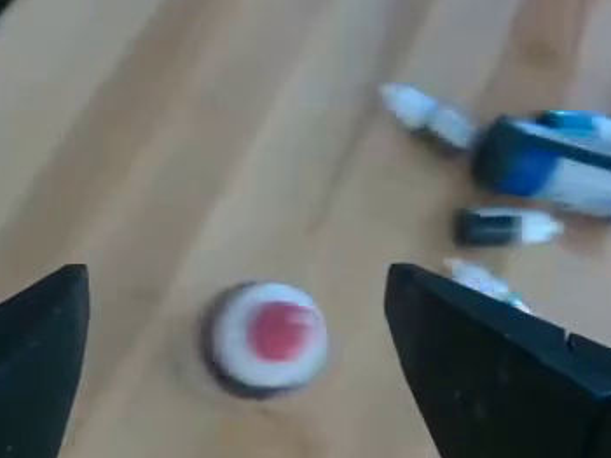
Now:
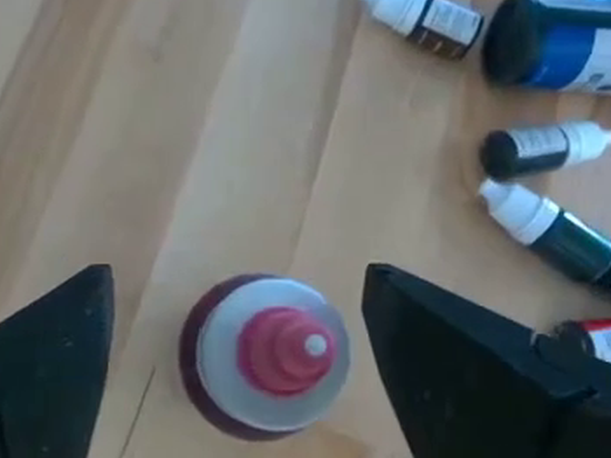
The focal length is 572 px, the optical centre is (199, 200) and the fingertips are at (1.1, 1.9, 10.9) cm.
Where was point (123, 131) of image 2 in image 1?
[174, 159]
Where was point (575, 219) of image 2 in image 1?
[519, 302]
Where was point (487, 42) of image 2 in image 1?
[479, 150]
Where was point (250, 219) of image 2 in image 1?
[265, 244]
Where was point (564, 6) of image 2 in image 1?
[539, 134]
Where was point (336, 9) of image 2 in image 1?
[360, 97]
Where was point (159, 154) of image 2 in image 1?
[200, 182]
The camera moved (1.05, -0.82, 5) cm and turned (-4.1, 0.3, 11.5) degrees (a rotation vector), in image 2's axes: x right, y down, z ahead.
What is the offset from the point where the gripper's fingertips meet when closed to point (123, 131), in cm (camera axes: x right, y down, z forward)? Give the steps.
Same point in image 1: (174, 159)
Lens distortion: small
Without the rotation = (174, 159) rotated by (4.1, -0.3, -11.5) degrees = (159, 124)
Parallax in x = 159 − 123 = 36 px
Pixels from centre = 159 − 199 = -40 px
Depth = (focal length × move right − pixels from centre × move ahead) / parallax = (572 × 1.05 − (-40) × 5) / 36 = (600.6 − (-200)) / 36 = 800.6 / 36 = 22.2 cm
Right of the camera = (x − centre x) × depth / focal length = (123 − 199) × 22.2 / 572 = -2.9 cm
Down from the camera = (y − centre y) × depth / focal length = (131 − 200) × 22.2 / 572 = -2.7 cm
Offset = (right, down, depth) − fingertips = (-2.9, -2.7, 22.2) − (1.1, 1.9, 10.9) = (-4.0, -4.6, 11.3) cm
Would closing now pinch that exact spot? no
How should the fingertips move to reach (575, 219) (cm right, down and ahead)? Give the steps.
Same point in image 1: (519, 302)
Lens distortion: small
Without the rotation = (519, 302) rotated by (4.1, -0.3, -11.5) degrees = (523, 196)
Parallax in x = 523 − 575 = -52 px
Pixels from centre = 523 − 199 = 324 px
Depth = (focal length × move right − pixels from centre × move ahead) / parallax = (572 × 1.05 − 324 × 5) / (-52) = (600.6 − 1620) / (-52) = -1019.4 / (-52) = 19.6 cm
Right of the camera = (x − centre x) × depth / focal length = (575 − 199) × 19.6 / 572 = 12.9 cm
Down from the camera = (y − centre y) × depth / focal length = (219 − 200) × 19.6 / 572 = 0.7 cm
Offset = (right, down, depth) − fingertips = (12.9, 0.7, 19.6) − (1.1, 1.9, 10.9) = (11.8, -1.2, 8.7) cm
Would closing now pinch that exact spot? no
